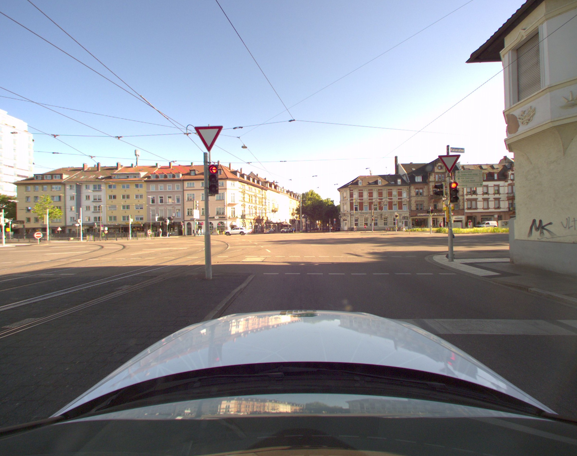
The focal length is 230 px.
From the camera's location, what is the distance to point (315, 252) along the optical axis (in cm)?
1232

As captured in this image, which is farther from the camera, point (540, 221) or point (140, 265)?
point (140, 265)

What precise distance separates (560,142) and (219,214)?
192 feet

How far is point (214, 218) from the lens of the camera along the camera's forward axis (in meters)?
58.7

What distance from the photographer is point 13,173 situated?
80776 millimetres

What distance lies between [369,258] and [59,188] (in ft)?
280

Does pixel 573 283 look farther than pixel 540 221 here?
No

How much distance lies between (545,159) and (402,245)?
31.1ft

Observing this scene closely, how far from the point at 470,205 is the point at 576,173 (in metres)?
63.3

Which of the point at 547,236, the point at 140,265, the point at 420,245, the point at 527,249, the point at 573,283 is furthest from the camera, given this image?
the point at 420,245

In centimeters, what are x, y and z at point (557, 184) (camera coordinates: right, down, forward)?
(755, -121, 605)

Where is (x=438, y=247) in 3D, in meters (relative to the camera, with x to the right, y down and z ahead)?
(9.26, 1.21, 13.61)

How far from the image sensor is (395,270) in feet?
24.1

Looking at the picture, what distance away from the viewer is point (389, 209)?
185 feet

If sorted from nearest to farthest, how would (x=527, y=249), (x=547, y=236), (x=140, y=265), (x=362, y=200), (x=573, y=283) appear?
(x=573, y=283)
(x=547, y=236)
(x=527, y=249)
(x=140, y=265)
(x=362, y=200)

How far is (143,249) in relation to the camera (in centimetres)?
1657

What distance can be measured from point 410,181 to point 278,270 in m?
59.1

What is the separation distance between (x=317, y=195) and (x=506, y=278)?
65891mm

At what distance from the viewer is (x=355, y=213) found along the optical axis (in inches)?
2233

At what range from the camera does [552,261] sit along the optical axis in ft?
20.3

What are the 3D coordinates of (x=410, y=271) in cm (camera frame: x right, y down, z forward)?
(399, 139, 726)

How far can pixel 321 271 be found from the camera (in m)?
7.29

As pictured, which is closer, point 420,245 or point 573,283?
point 573,283
